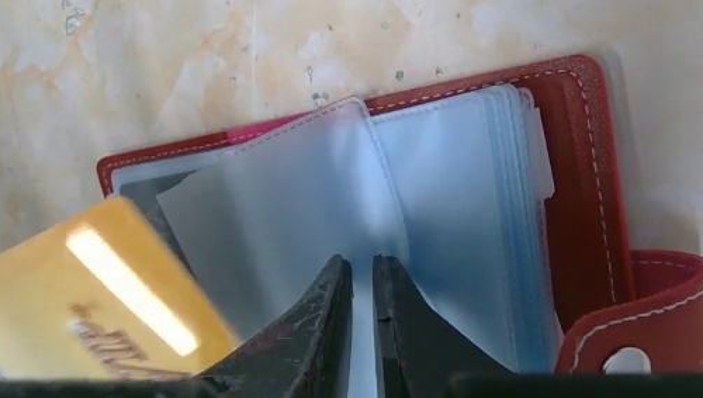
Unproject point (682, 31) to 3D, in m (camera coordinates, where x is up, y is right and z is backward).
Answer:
(0.031, 0.062, -0.109)

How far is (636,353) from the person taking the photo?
9.8cm

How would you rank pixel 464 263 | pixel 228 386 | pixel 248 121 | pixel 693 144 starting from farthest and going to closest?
1. pixel 248 121
2. pixel 464 263
3. pixel 693 144
4. pixel 228 386

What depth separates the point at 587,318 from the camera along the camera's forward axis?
0.321 feet

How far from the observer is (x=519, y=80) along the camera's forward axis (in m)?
0.125

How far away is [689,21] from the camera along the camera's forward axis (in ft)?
0.355

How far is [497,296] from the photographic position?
5.16 inches

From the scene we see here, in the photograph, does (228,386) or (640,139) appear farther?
(640,139)

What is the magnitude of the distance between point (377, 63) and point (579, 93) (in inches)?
1.92

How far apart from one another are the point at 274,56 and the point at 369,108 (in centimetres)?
3.2

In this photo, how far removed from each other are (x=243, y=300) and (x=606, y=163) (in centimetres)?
10.3

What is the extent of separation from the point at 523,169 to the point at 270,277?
0.076m

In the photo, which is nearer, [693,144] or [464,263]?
[693,144]

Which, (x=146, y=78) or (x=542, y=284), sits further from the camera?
(x=146, y=78)

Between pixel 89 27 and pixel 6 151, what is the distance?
0.075 m

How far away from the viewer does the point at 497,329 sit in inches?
5.23

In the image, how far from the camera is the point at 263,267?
0.166 metres

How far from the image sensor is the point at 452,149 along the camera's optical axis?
0.132 meters

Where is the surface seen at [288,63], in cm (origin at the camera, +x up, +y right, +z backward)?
(3.5, -1.6, -16.0)

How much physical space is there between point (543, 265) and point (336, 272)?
44mm

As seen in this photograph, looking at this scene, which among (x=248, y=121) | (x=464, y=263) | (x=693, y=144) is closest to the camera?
(x=693, y=144)

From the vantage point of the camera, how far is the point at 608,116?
118 mm

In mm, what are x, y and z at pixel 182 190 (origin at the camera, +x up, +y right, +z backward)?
(3, -49, -178)
